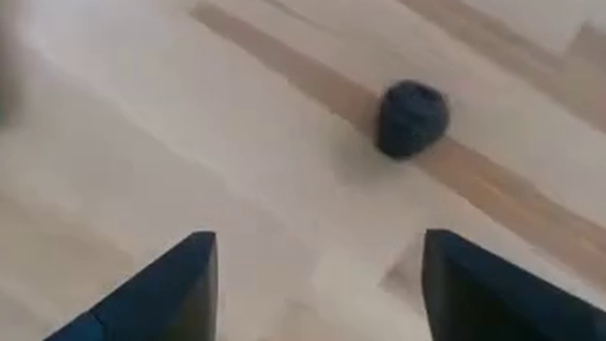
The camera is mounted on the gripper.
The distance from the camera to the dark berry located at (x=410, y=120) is 20.5 cm.
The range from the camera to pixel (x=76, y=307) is 24.9 cm.
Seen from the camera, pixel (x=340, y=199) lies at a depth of 23.1 cm.
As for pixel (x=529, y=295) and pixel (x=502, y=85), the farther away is pixel (x=502, y=85).
